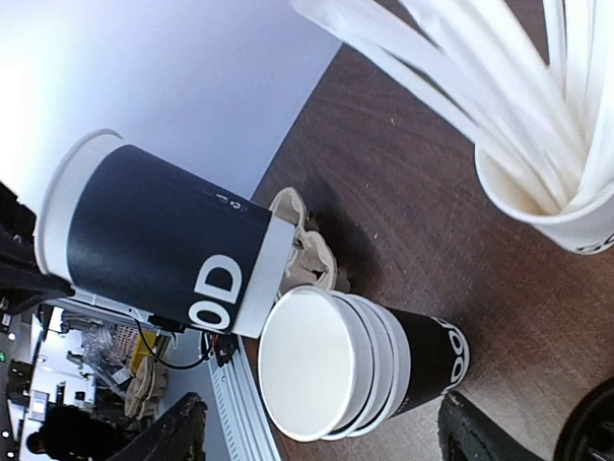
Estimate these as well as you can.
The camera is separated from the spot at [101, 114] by 55.4 centimetres.
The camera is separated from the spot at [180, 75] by 57.7 centimetres.
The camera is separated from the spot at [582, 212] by 11.3 centimetres.
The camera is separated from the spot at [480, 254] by 26.1 centimetres.
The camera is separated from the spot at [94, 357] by 96.3 centimetres.
